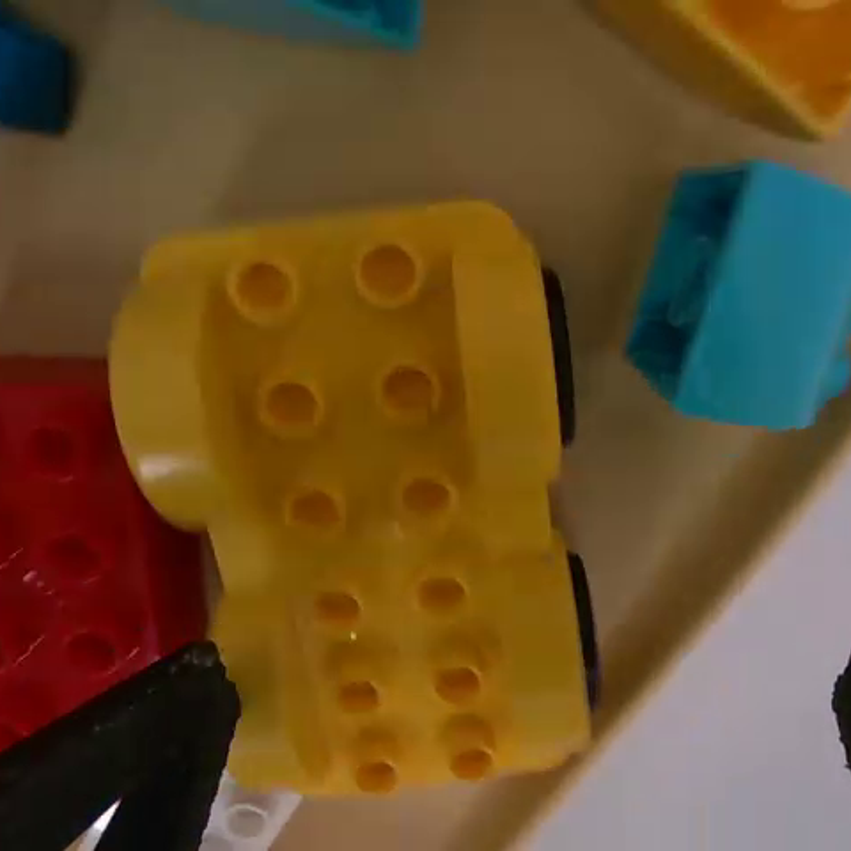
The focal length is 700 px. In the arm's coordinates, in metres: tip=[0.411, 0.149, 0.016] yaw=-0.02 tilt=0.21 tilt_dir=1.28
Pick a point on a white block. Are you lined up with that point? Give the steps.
White block: pixel (250, 819)
Going straight down, the gripper lands at: (527, 650)
Error right in the picture ≈ -0.054 m
Error up in the picture ≈ -0.051 m
Picture right, in the arm's axes = (cos(yaw), sin(yaw)) = (cos(-0.02), sin(-0.02)) = (1.000, -0.020)
Picture up, in the arm's axes = (-sin(yaw), cos(yaw)) = (0.020, 1.000)
Move = error right × picture right + error up × picture up = -0.054 × (1.000, -0.020) + (-0.051) × (0.020, 1.000) = (-0.055, -0.050) m
Target = tip + move = (0.411, 0.149) + (-0.055, -0.050) = (0.356, 0.099) m
Length of the move = √((-0.055)² + (-0.050)²) = 0.074 m
Lined up (within 0.02 m)? 0.074 ≥ 0.02, so no
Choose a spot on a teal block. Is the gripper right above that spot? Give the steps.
Teal block: pixel (770, 293)
Going straight down, the gripper lands at: (527, 650)
Error right in the picture ≈ 0.031 m
Error up in the picture ≈ 0.053 m
Picture right, in the arm's axes = (cos(yaw), sin(yaw)) = (cos(-0.02), sin(-0.02)) = (1.000, -0.020)
Picture up, in the arm's axes = (-sin(yaw), cos(yaw)) = (0.020, 1.000)
Move = error right × picture right + error up × picture up = 0.031 × (1.000, -0.020) + 0.053 × (0.020, 1.000) = (0.032, 0.052) m
Target = tip + move = (0.411, 0.149) + (0.032, 0.052) = (0.443, 0.201) m
Length of the move = √(0.032² + 0.052²) = 0.061 m
Lined up (within 0.02 m)? 0.061 ≥ 0.02, so no
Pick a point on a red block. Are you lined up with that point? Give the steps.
Red block: pixel (52, 532)
Going straight down, the gripper lands at: (527, 650)
Error right in the picture ≈ -0.070 m
Error up in the picture ≈ 0.018 m
Picture right, in the arm's axes = (cos(yaw), sin(yaw)) = (cos(-0.02), sin(-0.02)) = (1.000, -0.020)
Picture up, in the arm's axes = (-sin(yaw), cos(yaw)) = (0.020, 1.000)
Move = error right × picture right + error up × picture up = -0.070 × (1.000, -0.020) + 0.018 × (0.020, 1.000) = (-0.070, 0.019) m
Target = tip + move = (0.411, 0.149) + (-0.070, 0.019) = (0.341, 0.168) m
Length of the move = √((-0.070)² + 0.019²) = 0.073 m
Lined up (within 0.02 m)? 0.073 ≥ 0.02, so no
